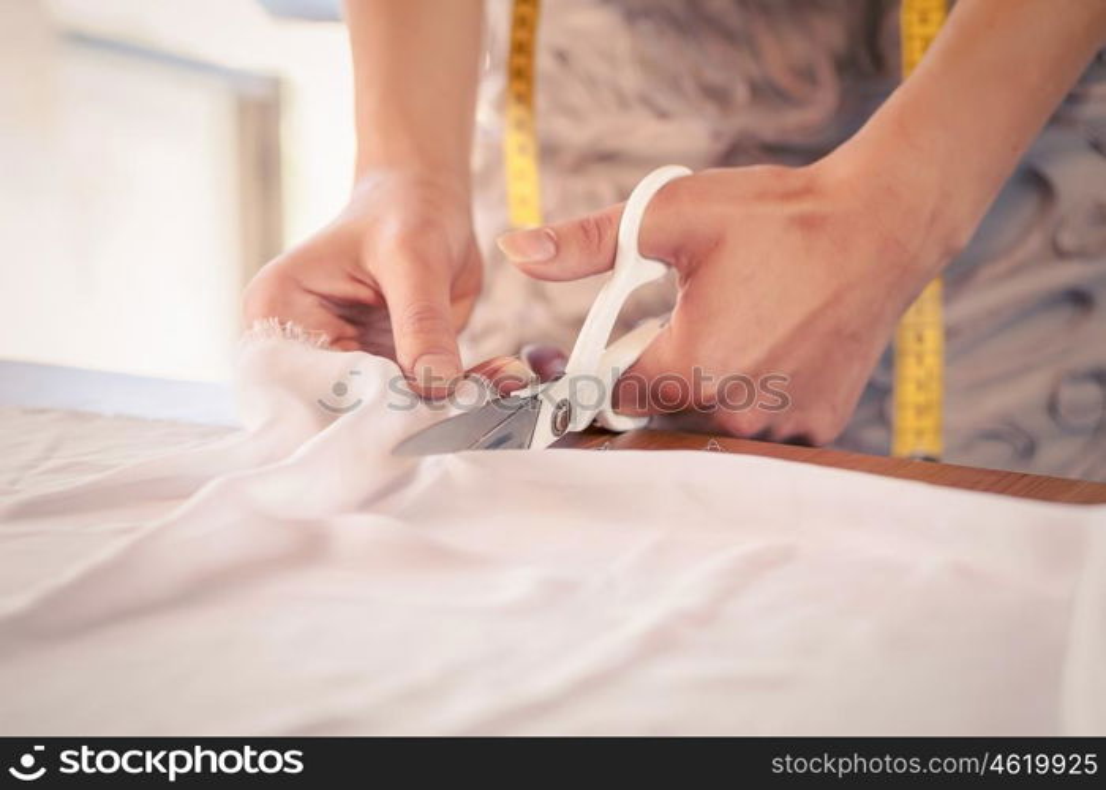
In camera coordinates, the scissors has a depth of 56.0 centimeters.
